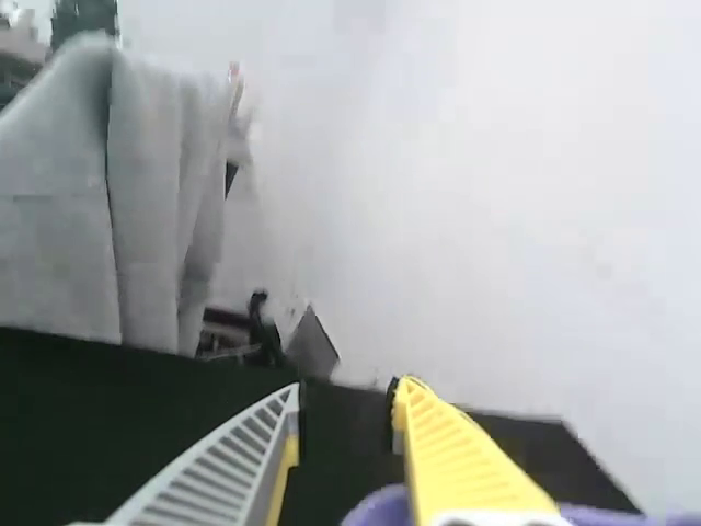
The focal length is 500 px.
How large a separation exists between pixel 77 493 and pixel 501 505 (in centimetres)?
32.4

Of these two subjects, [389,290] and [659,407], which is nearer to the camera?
[659,407]

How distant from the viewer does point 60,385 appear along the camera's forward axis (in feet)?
1.251

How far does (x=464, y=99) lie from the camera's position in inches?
40.74

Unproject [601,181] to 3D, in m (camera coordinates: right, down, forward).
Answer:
(0.398, -0.116, 0.757)

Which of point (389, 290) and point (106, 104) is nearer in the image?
point (106, 104)

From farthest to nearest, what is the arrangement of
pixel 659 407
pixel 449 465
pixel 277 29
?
pixel 277 29 > pixel 659 407 > pixel 449 465

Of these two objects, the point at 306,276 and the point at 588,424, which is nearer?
the point at 588,424

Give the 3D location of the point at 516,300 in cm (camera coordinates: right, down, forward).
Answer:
(30.1, 7.2, 84.6)

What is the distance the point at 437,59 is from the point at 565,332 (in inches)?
26.76

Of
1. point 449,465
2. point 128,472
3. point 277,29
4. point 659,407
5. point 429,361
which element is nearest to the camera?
point 449,465

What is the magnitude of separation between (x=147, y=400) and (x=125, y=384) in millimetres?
24

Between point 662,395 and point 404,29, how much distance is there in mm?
995

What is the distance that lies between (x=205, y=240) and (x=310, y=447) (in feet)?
1.108

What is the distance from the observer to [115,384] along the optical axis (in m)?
0.405

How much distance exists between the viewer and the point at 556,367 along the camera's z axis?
0.764 m

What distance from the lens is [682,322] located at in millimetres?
630

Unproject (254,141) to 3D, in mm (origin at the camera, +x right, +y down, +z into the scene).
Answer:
(-255, -353, 1512)

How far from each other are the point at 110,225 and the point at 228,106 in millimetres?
197

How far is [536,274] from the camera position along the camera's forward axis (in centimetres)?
82.4

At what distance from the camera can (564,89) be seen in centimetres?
83.9

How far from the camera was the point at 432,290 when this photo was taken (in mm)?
1016

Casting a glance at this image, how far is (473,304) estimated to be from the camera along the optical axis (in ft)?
3.023
